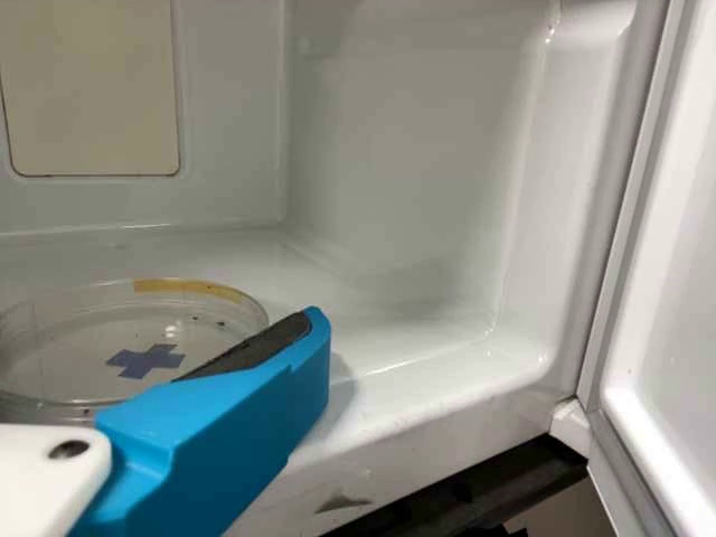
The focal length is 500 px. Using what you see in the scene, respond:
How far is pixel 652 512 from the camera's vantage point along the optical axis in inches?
5.48

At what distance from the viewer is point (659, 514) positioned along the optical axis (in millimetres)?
140

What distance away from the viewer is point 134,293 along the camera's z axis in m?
0.231

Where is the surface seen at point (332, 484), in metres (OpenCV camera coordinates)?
(-0.008, 0.069, 0.162)

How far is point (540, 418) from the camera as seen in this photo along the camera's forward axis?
8.38 inches

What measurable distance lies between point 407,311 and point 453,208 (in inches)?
2.28

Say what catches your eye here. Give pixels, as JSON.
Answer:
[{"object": "chamber floor", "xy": [421, 375]}, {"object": "petri dish", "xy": [72, 340]}]

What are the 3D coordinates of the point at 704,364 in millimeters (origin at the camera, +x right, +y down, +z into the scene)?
(98, 27, 143)

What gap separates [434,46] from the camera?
241mm

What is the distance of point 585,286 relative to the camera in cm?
19.6

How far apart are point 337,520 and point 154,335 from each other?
10.5 centimetres

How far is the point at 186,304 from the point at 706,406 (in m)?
0.200

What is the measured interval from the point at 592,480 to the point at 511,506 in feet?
0.105

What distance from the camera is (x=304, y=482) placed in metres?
0.155

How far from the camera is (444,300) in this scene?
0.254m
